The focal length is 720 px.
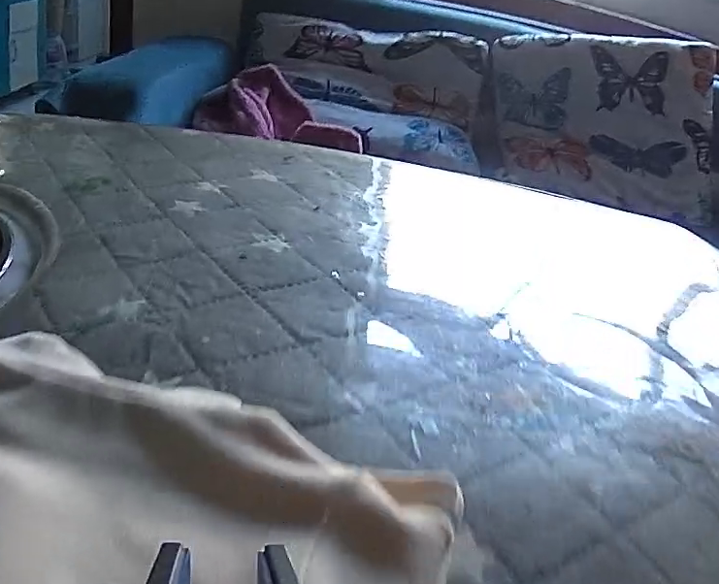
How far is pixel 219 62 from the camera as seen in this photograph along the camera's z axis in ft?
5.76

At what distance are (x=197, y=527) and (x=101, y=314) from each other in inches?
6.69

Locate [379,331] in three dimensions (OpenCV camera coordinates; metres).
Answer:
(0.011, 0.020, 0.372)

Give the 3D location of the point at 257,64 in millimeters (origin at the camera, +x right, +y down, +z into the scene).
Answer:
(-250, -607, 1841)

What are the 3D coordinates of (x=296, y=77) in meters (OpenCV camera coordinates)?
(-0.143, -0.546, 1.772)

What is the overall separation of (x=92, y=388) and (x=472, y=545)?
15.2 cm

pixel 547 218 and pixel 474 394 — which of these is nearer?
pixel 474 394

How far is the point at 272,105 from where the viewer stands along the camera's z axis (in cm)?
162.3

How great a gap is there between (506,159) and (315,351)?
60.83 inches

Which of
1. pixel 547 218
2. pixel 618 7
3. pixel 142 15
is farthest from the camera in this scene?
pixel 618 7

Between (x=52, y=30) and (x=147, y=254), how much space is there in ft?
11.77

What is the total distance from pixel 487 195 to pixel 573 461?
32.8cm

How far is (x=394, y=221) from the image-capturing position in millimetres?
510

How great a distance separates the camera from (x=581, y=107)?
5.786ft

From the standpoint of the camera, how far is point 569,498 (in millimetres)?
281

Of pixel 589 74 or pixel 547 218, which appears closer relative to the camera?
pixel 547 218

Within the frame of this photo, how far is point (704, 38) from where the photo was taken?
93.68 inches

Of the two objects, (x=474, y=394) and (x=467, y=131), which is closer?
(x=474, y=394)

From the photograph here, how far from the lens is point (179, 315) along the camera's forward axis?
1.171 feet

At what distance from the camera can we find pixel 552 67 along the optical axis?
1761mm

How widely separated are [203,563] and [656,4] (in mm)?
2722

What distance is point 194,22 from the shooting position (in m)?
2.02

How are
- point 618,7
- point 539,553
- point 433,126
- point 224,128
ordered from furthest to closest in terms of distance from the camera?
point 618,7 > point 433,126 > point 224,128 > point 539,553
